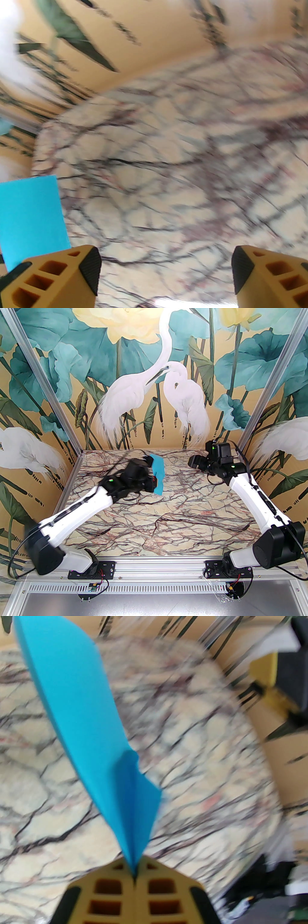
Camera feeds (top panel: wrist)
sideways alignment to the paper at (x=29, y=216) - 15.8 centimeters left
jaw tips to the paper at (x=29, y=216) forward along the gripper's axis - 7.0 centimeters
